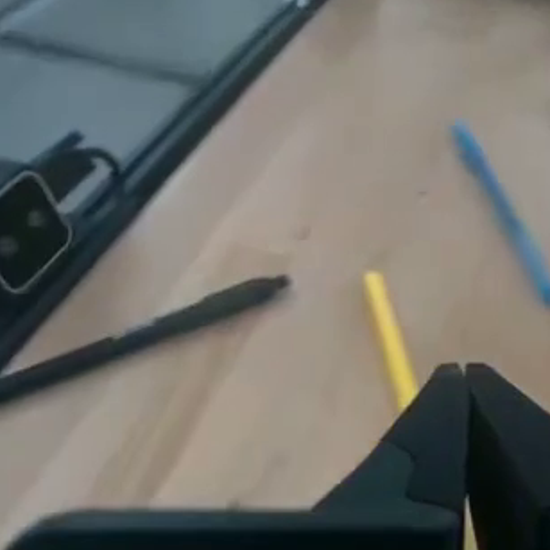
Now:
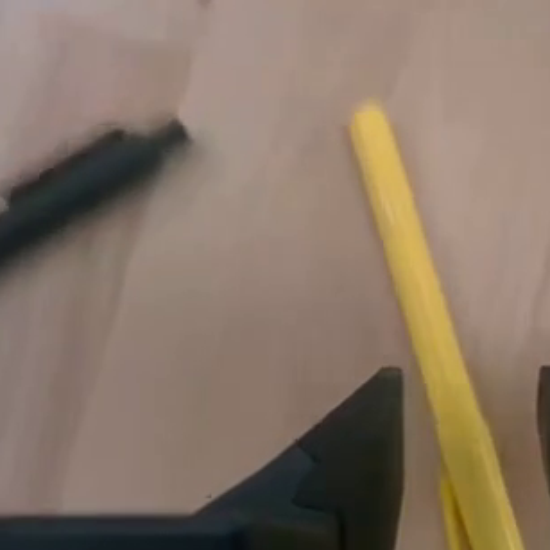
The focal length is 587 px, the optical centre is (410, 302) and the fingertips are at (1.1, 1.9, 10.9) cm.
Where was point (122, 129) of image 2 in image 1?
[262, 277]
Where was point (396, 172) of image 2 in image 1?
[384, 295]
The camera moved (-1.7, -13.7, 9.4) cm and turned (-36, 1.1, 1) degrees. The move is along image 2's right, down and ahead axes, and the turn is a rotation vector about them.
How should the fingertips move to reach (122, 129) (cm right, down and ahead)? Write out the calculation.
In image 1: (262, 277)
Lens distortion: small
Corrected for the turn = (262, 277) rotated by (36, -1.1, -1) degrees = (203, -162)
Disparity in y = -162 - 129 = -291 px
Pixels from centre = -162 - 302 = -464 px
Depth = (focal length * move down - pixels from centre * move ahead) / disparity = (587 * (-13.7) - (-464) * 9.4) / (-291) = (-8041.9 - (-4361.6)) / (-291) = -3680.3 / (-291) = 12.6 cm
Right of the camera = (x - centre x) * depth / focal length = (122 - 410) * 12.6 / 587 = -6.2 cm
Down from the camera = (y - centre y) * depth / focal length = (129 - 302) * 12.6 / 587 = -3.7 cm
Offset = (right, down, depth) - fingertips = (-6.2, -3.7, 12.6) - (1.1, 1.9, 10.9) = (-7.3, -5.6, 1.7) cm
Would closing now pinch that exact spot? no
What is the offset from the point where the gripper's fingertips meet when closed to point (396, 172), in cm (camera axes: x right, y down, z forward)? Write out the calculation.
In image 1: (384, 295)
Lens distortion: small
Corrected for the turn = (384, 295) rotated by (36, -1.1, -1) degrees = (360, -135)
Disparity in y = -135 - 172 = -307 px
Pixels from centre = -135 - 302 = -437 px
Depth = (focal length * move down - pixels from centre * move ahead) / disparity = (587 * (-13.7) - (-437) * 9.4) / (-307) = (-8041.9 - (-4107.8)) / (-307) = -3934.1 / (-307) = 12.8 cm
Right of the camera = (x - centre x) * depth / focal length = (396 - 410) * 12.8 / 587 = -0.3 cm
Down from the camera = (y - centre y) * depth / focal length = (172 - 302) * 12.8 / 587 = -2.8 cm
Offset = (right, down, depth) - fingertips = (-0.3, -2.8, 12.8) - (1.1, 1.9, 10.9) = (-1.4, -4.7, 1.9) cm
Would closing now pinch that exact spot? no
